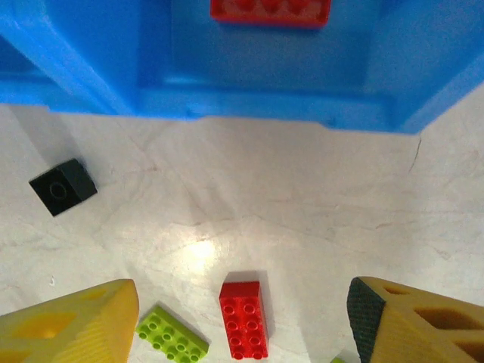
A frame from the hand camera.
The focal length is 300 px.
Sweeping your gaze from the left side of the picture, which of the red lego at pixel (240, 298) or the black cube at pixel (66, 185) would you notice earlier?
Answer: The black cube
Is pulling the black cube at pixel (66, 185) to the left in the photo a way to move it away from the red lego at pixel (240, 298)?
Answer: Yes
